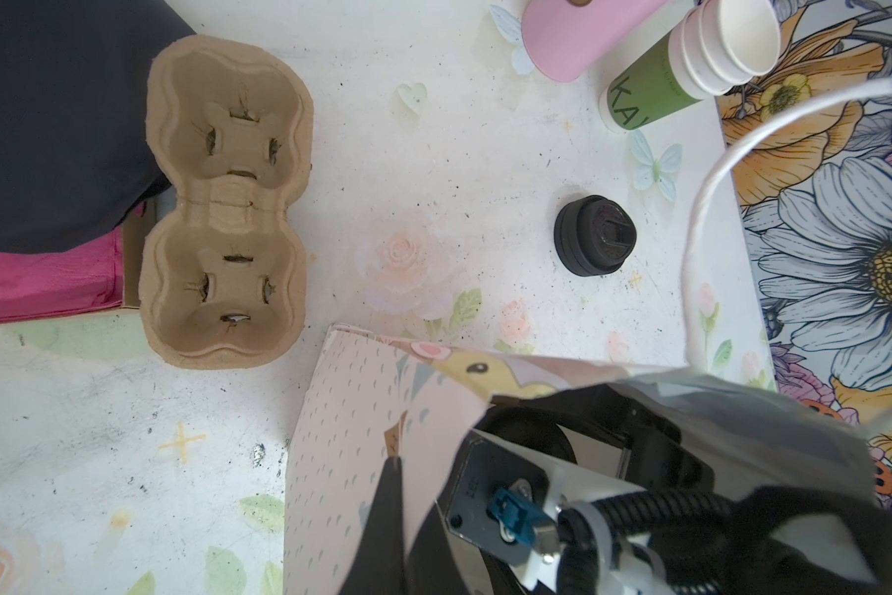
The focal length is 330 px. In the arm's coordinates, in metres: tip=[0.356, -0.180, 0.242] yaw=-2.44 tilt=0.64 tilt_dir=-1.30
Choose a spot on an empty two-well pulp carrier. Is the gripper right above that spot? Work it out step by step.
Empty two-well pulp carrier: at (226, 201)
Going straight down, the gripper lands at: (375, 441)
Error right in the picture ≈ -0.078 m
Error up in the picture ≈ 0.122 m
Picture right, in the arm's axes = (cos(yaw), sin(yaw)) = (cos(-2.44), sin(-2.44)) = (-0.764, -0.645)
Picture up, in the arm's axes = (-sin(yaw), cos(yaw)) = (0.645, -0.764)
Move = error right × picture right + error up × picture up = -0.078 × (-0.764, -0.645) + 0.122 × (0.645, -0.764) = (0.138, -0.043) m
Target = tip + move = (0.356, -0.180) + (0.138, -0.043) = (0.494, -0.223) m
Length of the move = √(0.138² + (-0.043)²) = 0.145 m
Lined up (within 0.02 m)? 0.145 ≥ 0.02, so no
